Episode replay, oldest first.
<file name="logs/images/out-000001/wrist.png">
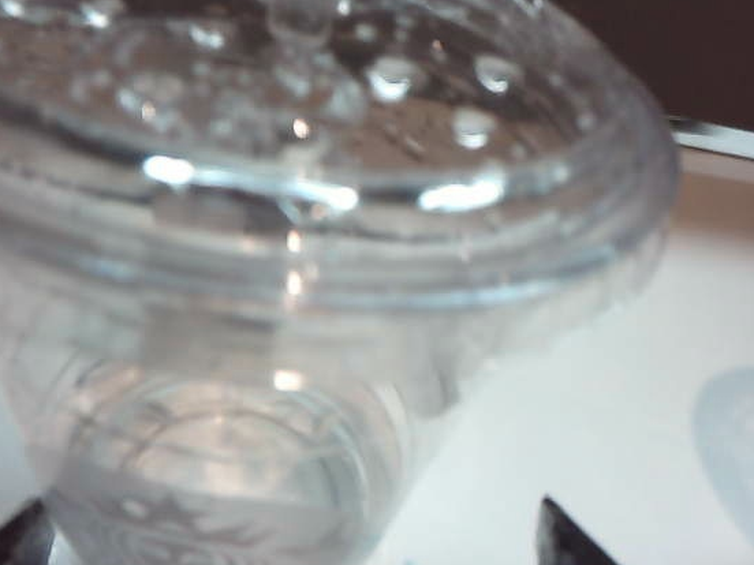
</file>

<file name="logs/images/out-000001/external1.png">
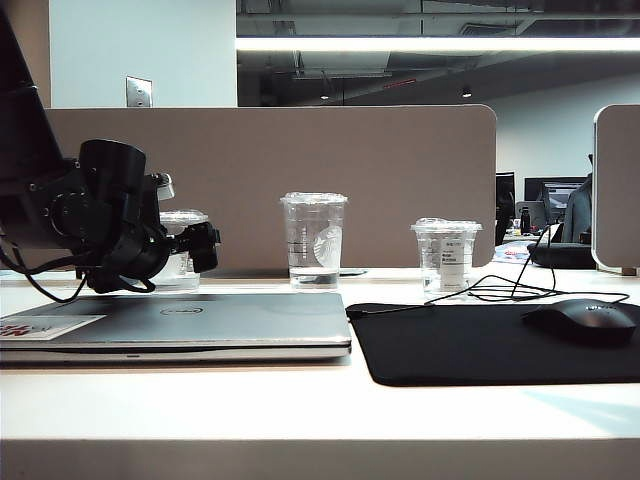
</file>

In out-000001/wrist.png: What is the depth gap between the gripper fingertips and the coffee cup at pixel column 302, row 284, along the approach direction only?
13.0 cm
